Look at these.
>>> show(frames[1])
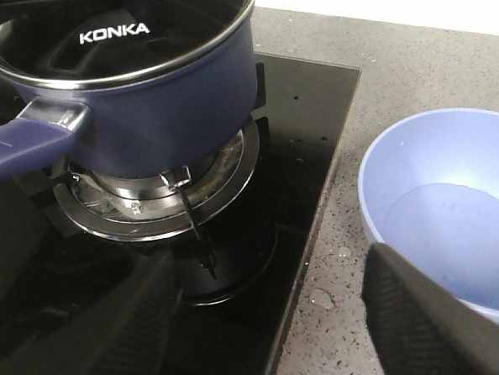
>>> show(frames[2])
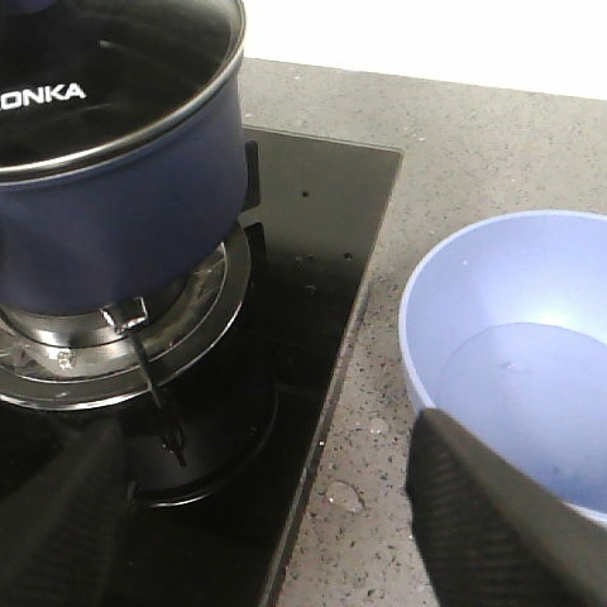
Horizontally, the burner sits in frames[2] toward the left.
